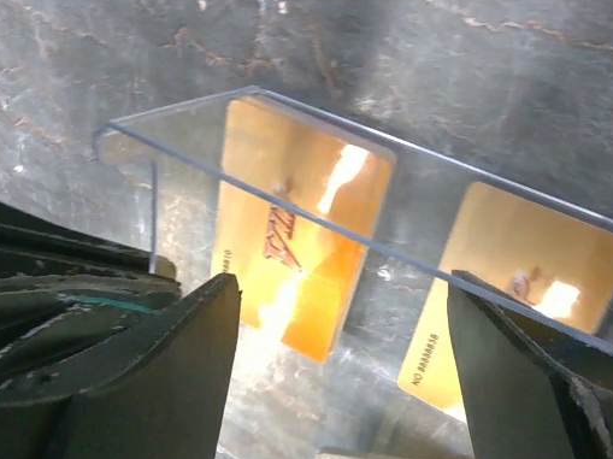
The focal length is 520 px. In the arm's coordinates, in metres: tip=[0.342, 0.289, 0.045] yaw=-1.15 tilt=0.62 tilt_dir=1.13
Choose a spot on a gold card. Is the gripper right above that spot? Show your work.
Gold card: pixel (299, 158)
Going straight down, the gripper lands at: (386, 237)
Gap right in the image ≈ -0.031 m
Gap up in the image ≈ 0.025 m
Image right, in the arm's axes = (cos(yaw), sin(yaw)) = (cos(-1.15), sin(-1.15)) = (0.408, -0.913)
Image up, in the arm's axes = (-sin(yaw), cos(yaw)) = (0.913, 0.408)
Move = gap right × image right + gap up × image up = -0.031 × (0.408, -0.913) + 0.025 × (0.913, 0.408) = (0.010, 0.039) m
Goal = tip + move = (0.342, 0.289) + (0.010, 0.039) = (0.352, 0.328) m
Length of the move = √(0.010² + 0.039²) = 0.040 m
Lined up (within 0.02 m)? 0.040 ≥ 0.02, so no
